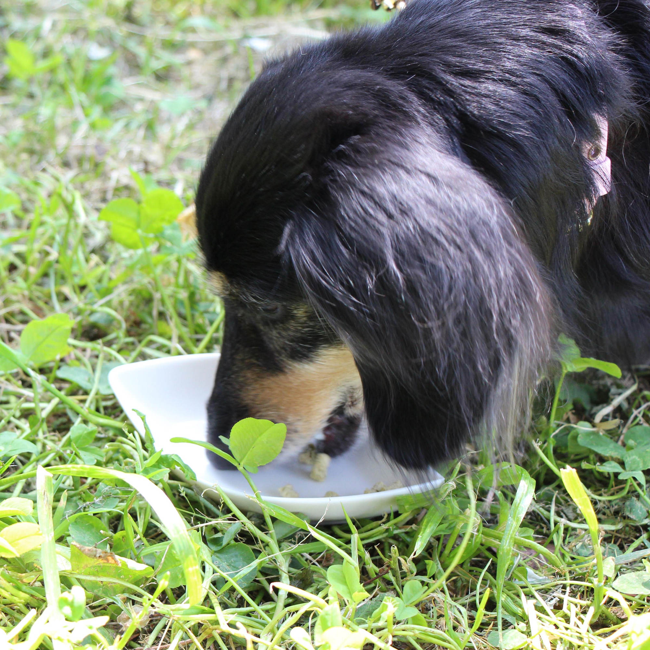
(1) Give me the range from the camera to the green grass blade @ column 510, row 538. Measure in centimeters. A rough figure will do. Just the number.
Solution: 43
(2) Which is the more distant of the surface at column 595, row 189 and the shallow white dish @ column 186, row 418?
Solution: shallow white dish @ column 186, row 418
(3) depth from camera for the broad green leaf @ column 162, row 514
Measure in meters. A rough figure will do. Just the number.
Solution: 0.39
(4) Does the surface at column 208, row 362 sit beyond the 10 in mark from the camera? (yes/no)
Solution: Yes
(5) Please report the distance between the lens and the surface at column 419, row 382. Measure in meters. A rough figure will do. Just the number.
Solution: 0.43
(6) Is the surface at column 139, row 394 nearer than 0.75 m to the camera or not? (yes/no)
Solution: Yes
